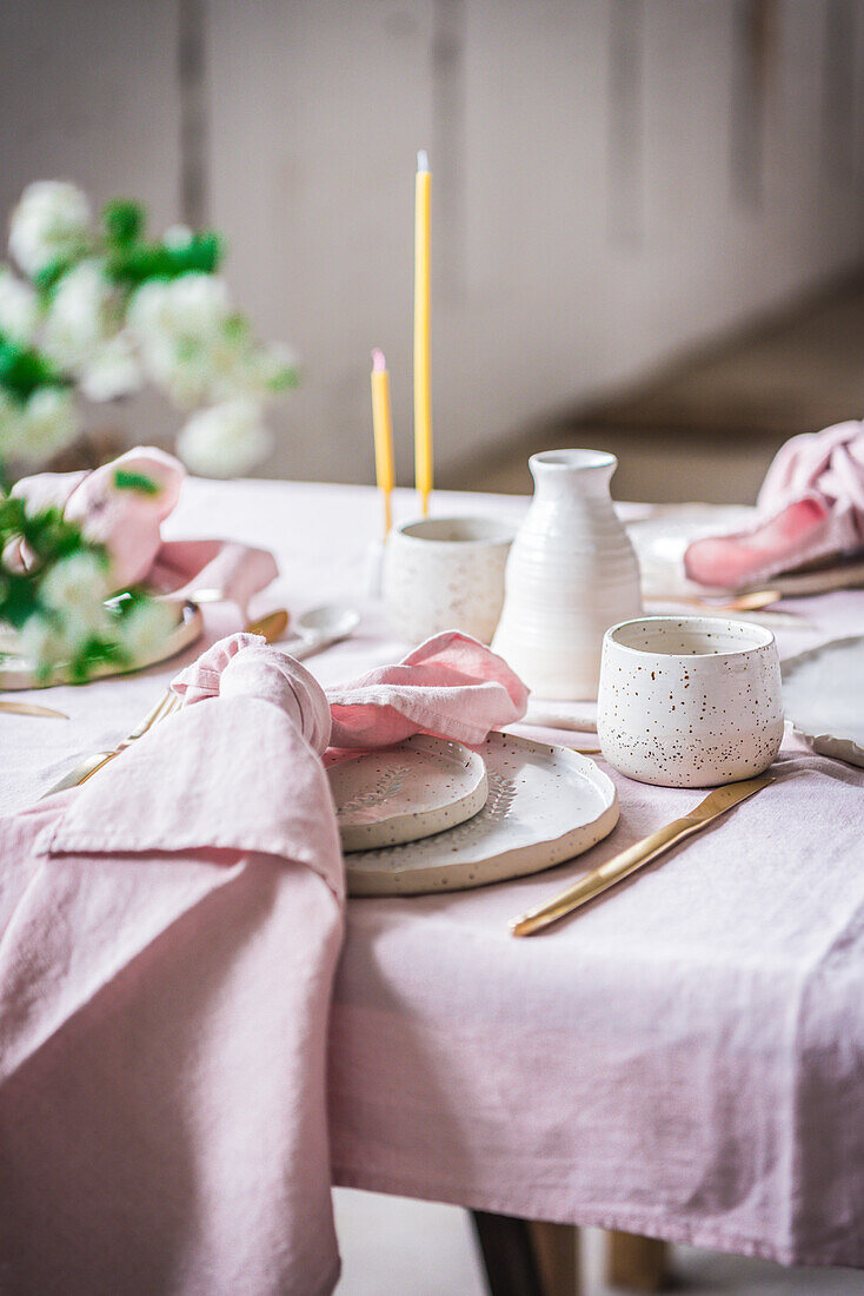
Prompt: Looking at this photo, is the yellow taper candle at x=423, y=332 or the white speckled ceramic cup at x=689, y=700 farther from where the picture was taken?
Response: The more distant is the yellow taper candle.

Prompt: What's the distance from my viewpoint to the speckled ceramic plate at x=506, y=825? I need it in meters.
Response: 0.963m from the camera.

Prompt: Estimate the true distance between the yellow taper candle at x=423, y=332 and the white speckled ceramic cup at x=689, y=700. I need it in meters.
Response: Looks like 0.371m.

